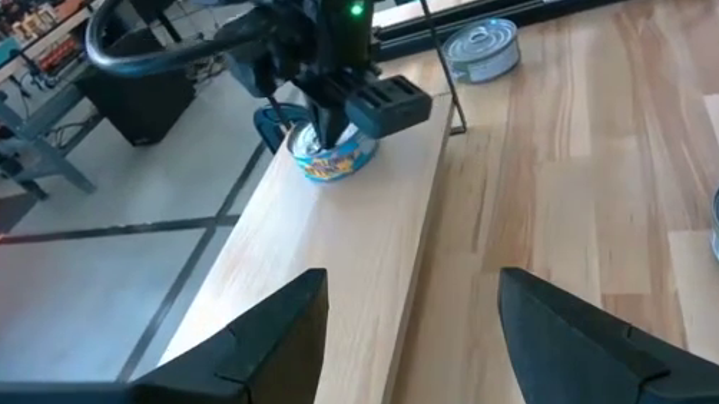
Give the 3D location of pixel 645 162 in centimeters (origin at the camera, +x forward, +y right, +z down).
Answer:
(35.6, 22.6, -3.1)

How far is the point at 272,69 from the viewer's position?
0.318 meters

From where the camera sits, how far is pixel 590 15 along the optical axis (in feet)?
1.762

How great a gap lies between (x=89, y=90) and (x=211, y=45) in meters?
3.540

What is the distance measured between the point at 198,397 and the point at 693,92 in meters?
0.469

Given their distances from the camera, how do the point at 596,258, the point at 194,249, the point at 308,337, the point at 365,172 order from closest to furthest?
the point at 308,337 → the point at 596,258 → the point at 365,172 → the point at 194,249

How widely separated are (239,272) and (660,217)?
331 mm

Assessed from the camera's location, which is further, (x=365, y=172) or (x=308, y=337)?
(x=365, y=172)

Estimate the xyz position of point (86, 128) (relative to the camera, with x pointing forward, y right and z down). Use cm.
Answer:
(347.4, -200.4, -54.0)

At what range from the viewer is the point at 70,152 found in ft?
11.981

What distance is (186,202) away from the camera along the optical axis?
8.226ft

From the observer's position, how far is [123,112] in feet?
10.948

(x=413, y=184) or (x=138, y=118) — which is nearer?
(x=413, y=184)

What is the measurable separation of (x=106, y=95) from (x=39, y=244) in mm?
1085

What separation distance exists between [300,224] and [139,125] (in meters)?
3.398

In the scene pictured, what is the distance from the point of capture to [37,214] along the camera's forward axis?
10.748ft

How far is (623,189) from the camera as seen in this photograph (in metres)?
0.347

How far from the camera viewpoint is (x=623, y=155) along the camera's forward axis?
0.370 meters

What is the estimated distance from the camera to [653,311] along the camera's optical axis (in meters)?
0.275

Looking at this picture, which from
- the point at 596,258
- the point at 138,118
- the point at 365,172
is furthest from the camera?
the point at 138,118

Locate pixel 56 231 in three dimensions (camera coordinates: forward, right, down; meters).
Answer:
(2.944, -1.891, 0.185)

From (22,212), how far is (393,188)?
3912 mm
